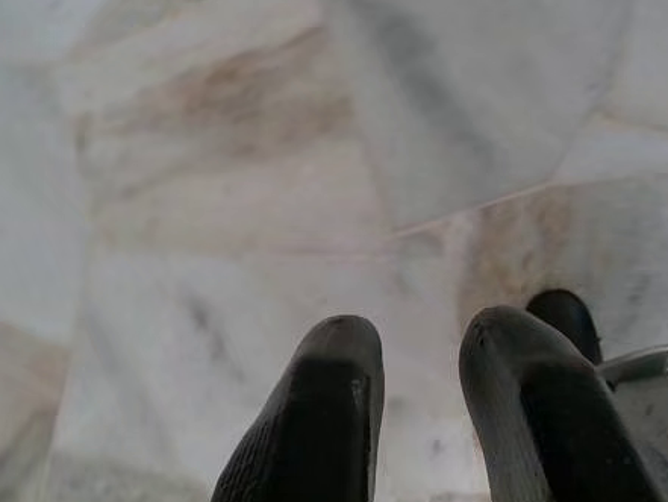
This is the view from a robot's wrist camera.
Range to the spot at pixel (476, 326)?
10.3 cm
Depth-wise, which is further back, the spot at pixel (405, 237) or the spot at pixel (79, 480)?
the spot at pixel (79, 480)
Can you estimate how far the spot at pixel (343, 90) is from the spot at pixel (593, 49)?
26.1 cm
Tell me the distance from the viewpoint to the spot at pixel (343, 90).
68.3 cm
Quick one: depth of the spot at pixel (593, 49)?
61.7 cm
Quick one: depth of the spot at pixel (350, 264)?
68.3 cm
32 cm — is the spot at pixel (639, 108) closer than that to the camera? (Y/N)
N
